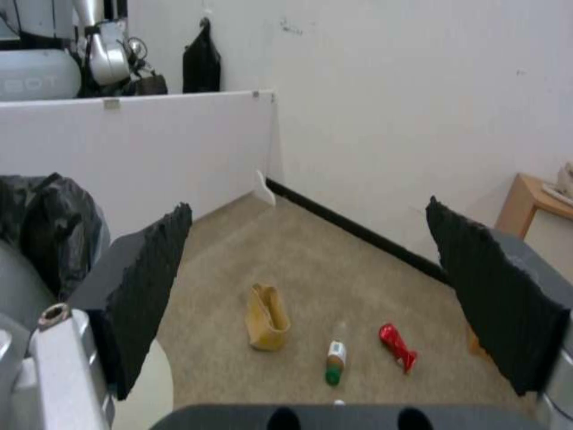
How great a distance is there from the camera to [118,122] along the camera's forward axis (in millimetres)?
852

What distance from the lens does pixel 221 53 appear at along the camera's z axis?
1.672 m

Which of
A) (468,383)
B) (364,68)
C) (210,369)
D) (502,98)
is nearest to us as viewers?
(210,369)

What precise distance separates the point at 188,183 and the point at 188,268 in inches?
10.40

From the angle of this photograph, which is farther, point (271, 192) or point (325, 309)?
point (271, 192)

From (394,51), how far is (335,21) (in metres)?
0.293

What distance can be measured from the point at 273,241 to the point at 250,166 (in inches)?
14.59

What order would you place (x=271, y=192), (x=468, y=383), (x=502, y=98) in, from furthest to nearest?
(x=271, y=192)
(x=502, y=98)
(x=468, y=383)

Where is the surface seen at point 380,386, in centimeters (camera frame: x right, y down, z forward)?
(26.3, 36.5, 81.9)

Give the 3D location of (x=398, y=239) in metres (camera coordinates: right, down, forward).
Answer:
(0.512, 0.089, 1.346)

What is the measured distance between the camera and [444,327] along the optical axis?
1.058 metres

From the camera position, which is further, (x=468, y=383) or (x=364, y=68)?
(x=364, y=68)

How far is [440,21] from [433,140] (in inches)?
13.33

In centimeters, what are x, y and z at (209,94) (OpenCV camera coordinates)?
(-30.5, -35.1, 113.9)

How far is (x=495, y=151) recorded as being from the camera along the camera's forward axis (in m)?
1.099

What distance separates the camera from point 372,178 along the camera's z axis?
135.9 centimetres

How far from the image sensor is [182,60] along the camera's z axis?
1.783m

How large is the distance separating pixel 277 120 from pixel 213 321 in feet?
3.072

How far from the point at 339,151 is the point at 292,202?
33.5cm

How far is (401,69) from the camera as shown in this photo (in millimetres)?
1216

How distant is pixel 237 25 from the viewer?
5.205 feet

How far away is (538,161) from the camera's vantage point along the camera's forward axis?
1.039m

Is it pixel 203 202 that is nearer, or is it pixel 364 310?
pixel 364 310
